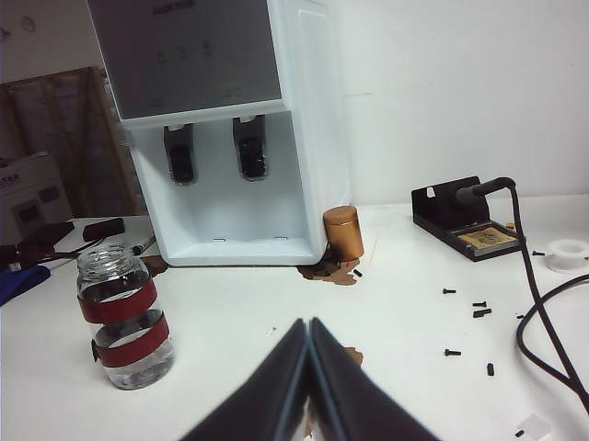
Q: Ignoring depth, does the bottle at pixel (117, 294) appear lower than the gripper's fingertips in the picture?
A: no
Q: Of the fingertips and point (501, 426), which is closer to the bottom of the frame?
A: point (501, 426)
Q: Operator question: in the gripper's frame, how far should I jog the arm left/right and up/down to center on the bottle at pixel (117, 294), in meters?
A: left 0.153 m; down 0.163 m
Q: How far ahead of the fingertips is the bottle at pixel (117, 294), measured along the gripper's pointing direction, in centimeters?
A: 21.0 cm
